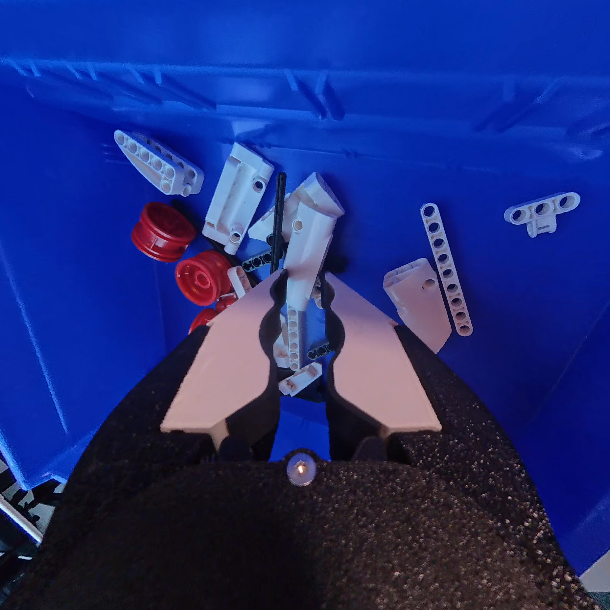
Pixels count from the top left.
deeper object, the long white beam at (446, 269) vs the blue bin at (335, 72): The long white beam
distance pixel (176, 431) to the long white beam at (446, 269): 131 mm
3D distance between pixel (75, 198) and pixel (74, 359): 93 mm
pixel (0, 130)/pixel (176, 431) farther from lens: Pixel (0, 130)
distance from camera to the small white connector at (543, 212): 109 mm
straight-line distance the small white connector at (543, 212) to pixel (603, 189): 22 mm
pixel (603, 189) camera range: 104 mm
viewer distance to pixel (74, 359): 162 mm
